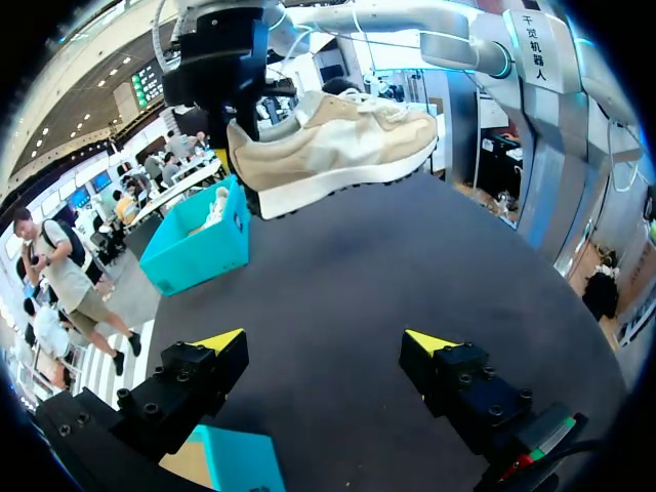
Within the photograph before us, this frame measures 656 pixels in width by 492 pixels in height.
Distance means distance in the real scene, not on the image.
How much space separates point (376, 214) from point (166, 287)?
628mm

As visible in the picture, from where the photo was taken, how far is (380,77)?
2037 mm

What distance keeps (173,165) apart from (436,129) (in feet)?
12.676

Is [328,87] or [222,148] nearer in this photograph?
[222,148]

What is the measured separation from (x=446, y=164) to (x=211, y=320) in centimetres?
228.6

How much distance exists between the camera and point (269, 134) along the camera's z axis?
216 mm

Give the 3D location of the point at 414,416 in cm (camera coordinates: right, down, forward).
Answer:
(12.0, 22.3, 21.1)

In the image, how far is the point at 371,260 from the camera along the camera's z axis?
17.54 inches

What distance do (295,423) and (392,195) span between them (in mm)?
615

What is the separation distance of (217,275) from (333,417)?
450mm

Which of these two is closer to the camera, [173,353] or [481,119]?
[173,353]

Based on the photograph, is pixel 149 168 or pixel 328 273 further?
pixel 149 168

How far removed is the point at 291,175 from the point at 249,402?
0.341 m

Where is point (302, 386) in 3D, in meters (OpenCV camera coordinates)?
(-0.035, 0.207, 0.284)

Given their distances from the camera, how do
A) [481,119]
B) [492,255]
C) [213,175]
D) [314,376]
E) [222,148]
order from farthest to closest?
[213,175] → [481,119] → [492,255] → [314,376] → [222,148]

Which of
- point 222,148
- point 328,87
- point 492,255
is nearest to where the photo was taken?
point 222,148

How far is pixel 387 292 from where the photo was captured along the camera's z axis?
0.378 meters

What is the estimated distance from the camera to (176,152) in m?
3.206

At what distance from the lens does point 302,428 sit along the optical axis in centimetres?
23.1

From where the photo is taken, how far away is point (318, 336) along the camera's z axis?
34.7 centimetres

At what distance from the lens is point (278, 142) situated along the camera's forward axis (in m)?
0.197

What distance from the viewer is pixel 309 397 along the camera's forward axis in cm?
26.9

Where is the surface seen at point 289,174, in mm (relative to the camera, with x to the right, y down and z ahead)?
(-39, -82, 220)
